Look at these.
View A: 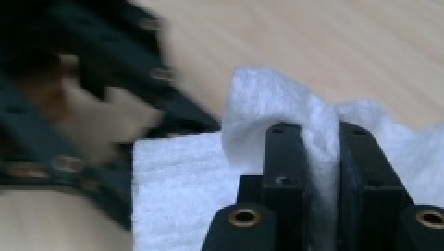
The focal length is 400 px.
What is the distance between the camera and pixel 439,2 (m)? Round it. about 0.27 metres
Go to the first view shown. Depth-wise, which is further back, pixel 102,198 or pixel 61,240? pixel 61,240
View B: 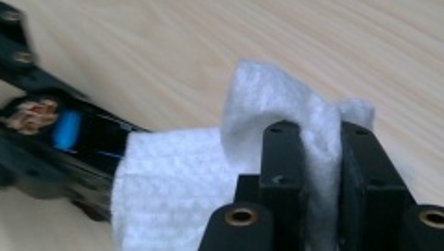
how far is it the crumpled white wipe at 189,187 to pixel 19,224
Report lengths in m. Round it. about 0.14 metres
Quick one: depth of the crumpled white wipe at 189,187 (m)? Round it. about 0.11 metres
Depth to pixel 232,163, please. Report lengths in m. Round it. about 0.11 metres
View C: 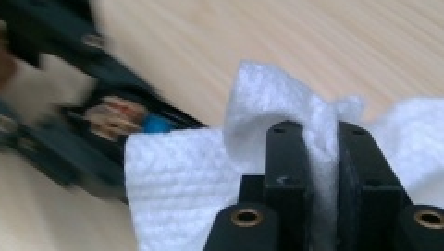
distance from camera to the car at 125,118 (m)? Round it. about 0.15 metres
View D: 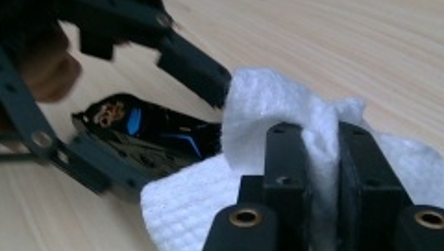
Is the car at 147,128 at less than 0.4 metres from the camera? yes
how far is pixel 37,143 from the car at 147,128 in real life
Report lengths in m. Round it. about 0.05 metres
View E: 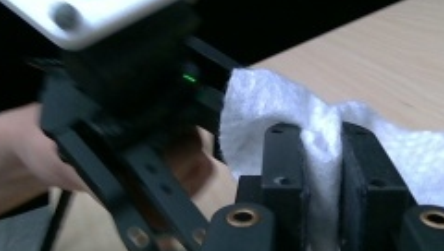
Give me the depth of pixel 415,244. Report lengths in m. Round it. about 0.06 metres
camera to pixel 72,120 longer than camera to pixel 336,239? yes
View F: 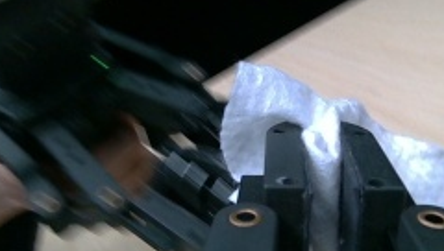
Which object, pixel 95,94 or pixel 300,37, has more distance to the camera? pixel 300,37
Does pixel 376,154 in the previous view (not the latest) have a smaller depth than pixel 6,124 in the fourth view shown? yes
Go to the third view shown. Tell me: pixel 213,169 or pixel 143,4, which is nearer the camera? pixel 213,169
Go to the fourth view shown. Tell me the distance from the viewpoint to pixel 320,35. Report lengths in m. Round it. about 0.32 metres
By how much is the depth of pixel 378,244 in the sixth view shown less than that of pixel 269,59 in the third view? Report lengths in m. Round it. 0.18 metres
